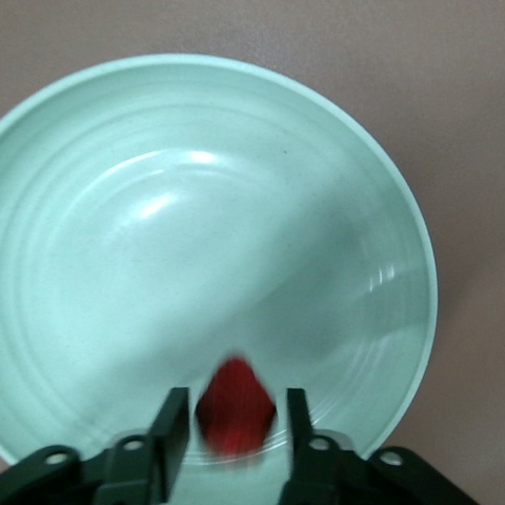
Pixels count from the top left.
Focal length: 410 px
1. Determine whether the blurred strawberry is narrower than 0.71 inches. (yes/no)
No
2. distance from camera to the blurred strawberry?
I'd say 5.9 inches.
